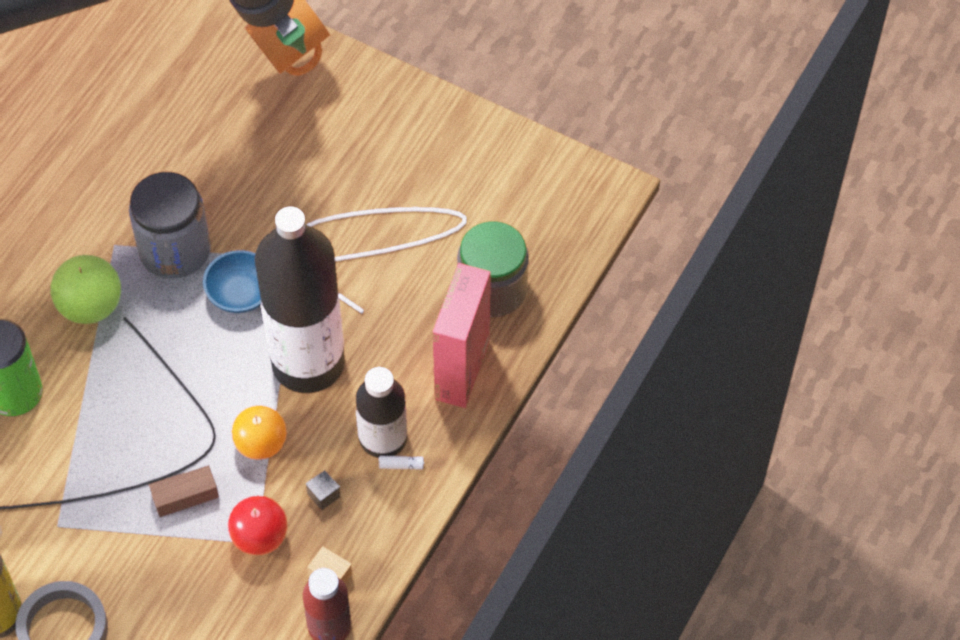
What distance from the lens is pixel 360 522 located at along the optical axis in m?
2.55

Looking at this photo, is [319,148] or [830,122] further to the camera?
[319,148]

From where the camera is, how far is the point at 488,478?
3317mm

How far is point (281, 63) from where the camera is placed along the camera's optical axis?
2762mm

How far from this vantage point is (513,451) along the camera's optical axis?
3.34m

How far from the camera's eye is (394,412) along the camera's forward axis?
2510mm

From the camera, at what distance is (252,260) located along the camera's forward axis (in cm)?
270.2

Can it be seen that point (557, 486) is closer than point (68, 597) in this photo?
Yes

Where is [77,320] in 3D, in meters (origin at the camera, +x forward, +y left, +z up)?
(2.643, 0.475, -0.001)

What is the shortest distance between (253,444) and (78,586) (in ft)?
0.82

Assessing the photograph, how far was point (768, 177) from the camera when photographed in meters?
2.11

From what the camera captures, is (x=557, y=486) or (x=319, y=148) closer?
(x=557, y=486)

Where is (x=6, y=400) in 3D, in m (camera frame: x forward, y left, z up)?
(2.579, 0.545, -0.093)

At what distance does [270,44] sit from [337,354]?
16.37 inches

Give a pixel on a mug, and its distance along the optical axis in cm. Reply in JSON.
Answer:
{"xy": [288, 53], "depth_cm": 275.8}

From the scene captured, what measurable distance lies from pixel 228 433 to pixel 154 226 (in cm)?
25.6

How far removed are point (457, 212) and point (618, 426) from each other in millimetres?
831

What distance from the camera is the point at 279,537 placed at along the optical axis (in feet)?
8.20
